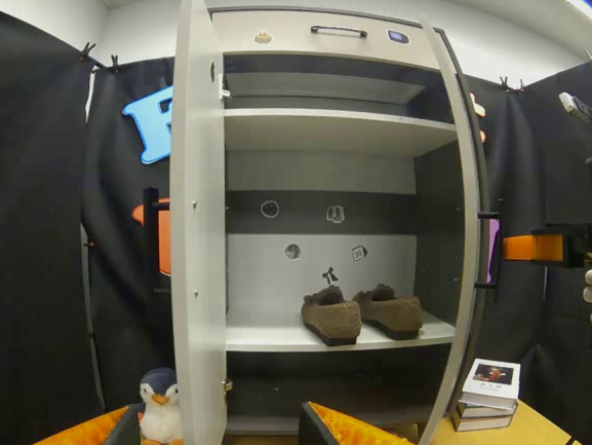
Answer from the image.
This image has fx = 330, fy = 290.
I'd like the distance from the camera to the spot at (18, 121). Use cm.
Approximately 70.3 centimeters.
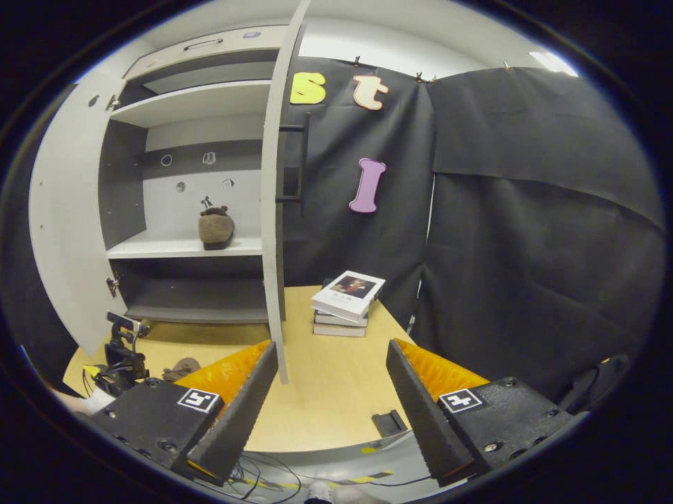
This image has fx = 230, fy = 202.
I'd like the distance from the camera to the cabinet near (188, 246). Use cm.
Approximately 47.0 centimeters.
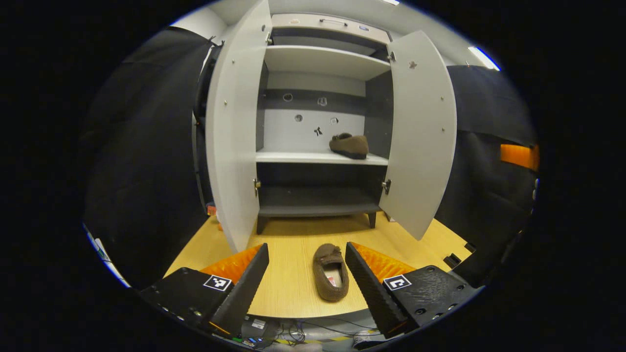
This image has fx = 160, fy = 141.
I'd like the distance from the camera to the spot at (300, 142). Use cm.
Approximately 73.0 centimeters.
